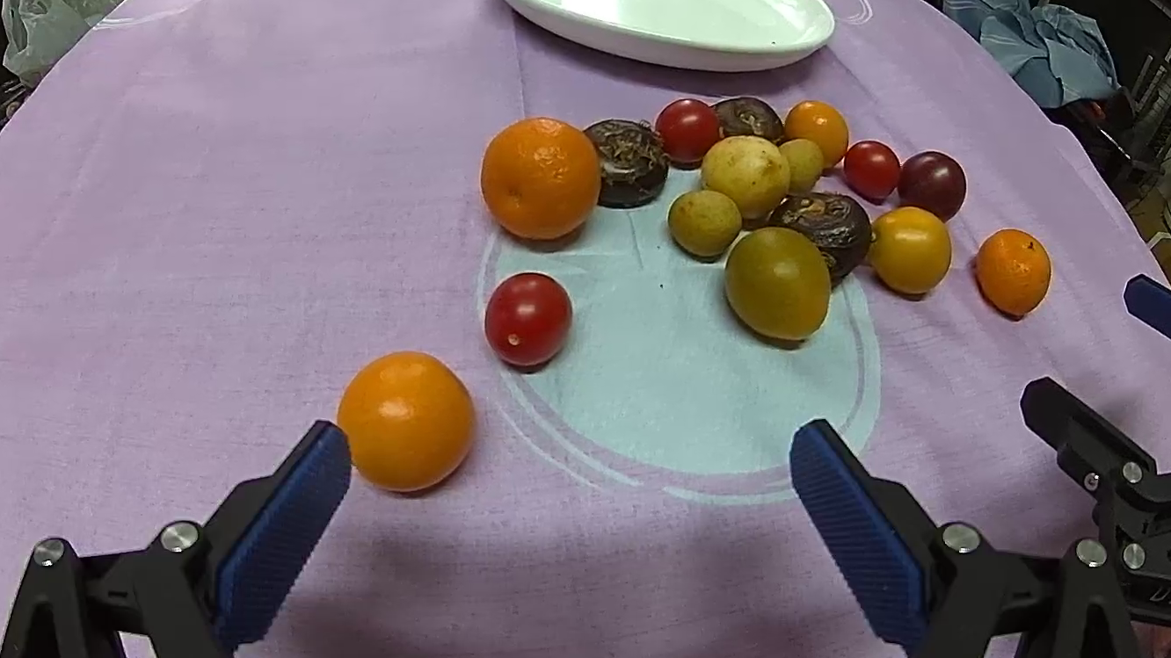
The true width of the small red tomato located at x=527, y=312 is 2.6 cm.
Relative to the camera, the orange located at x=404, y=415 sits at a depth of 12.7 cm.
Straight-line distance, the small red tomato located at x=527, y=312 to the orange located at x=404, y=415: 5.0 cm.
